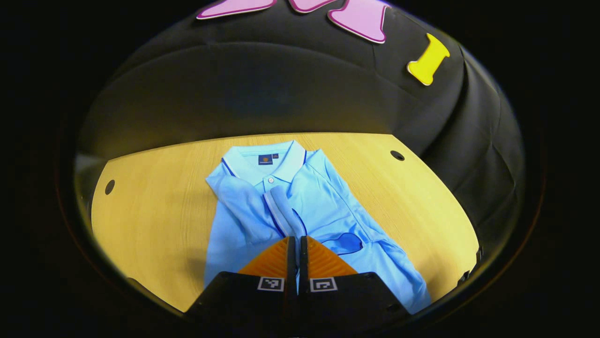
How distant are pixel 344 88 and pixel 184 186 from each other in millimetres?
385

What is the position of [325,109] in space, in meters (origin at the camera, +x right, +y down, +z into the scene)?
(0.062, -0.167, 0.323)

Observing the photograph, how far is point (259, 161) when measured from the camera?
0.299m

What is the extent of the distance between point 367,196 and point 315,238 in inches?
5.22

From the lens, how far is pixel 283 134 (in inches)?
14.89

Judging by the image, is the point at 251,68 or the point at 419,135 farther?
the point at 419,135

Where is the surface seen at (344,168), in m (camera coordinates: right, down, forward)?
(0.094, -0.007, 0.301)

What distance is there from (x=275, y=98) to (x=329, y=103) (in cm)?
12.6

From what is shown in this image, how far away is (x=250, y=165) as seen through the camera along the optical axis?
0.285 meters

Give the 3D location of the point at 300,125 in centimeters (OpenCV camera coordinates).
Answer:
(0.3, -13.4, 36.3)

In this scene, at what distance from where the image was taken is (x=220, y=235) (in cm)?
16.7

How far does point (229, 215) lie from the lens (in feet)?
0.634

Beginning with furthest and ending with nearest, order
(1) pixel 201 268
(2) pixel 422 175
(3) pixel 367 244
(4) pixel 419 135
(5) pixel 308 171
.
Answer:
(4) pixel 419 135 > (2) pixel 422 175 > (5) pixel 308 171 > (3) pixel 367 244 > (1) pixel 201 268

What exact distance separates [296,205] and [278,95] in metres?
0.233

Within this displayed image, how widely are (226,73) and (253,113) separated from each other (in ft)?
0.401

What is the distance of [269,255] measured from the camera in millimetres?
99

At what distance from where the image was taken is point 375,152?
0.370 meters

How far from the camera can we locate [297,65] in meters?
0.200

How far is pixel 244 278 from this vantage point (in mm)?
60

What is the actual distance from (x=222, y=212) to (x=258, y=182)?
0.087 m

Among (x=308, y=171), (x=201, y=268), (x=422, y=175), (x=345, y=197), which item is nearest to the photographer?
(x=201, y=268)
